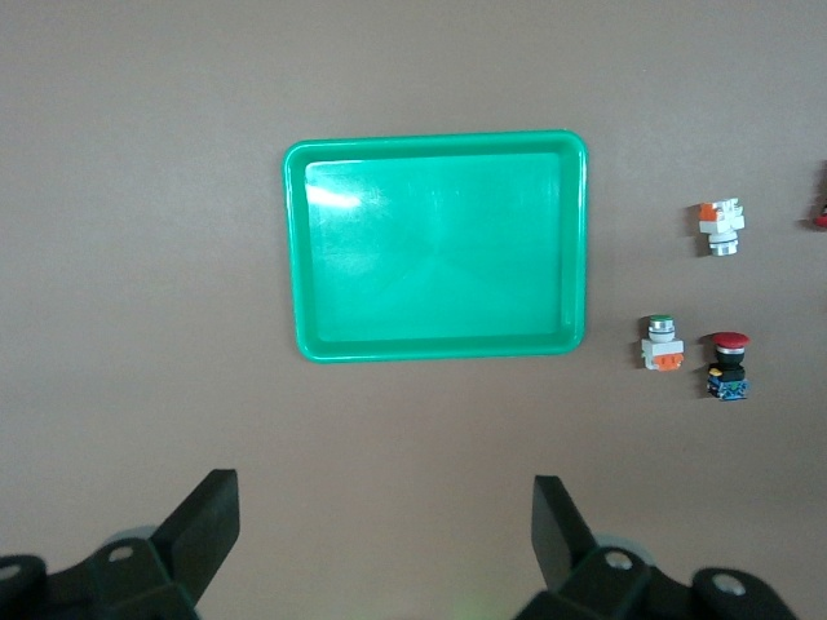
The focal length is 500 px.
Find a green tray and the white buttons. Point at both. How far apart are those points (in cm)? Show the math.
Green tray: pixel (433, 141), depth ≈ 54.4 cm
White buttons: pixel (662, 344), depth ≈ 58.7 cm
Difference across the image ≈ 35.1 cm
Depth difference = 58.7 − 54.4 = 4.3 cm
Distance = √(difference across the image² + depth difference²) = √(35.1² + 4.3²) = 35.4 cm
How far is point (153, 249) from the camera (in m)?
0.588
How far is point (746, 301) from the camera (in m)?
0.606
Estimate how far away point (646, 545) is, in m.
0.665
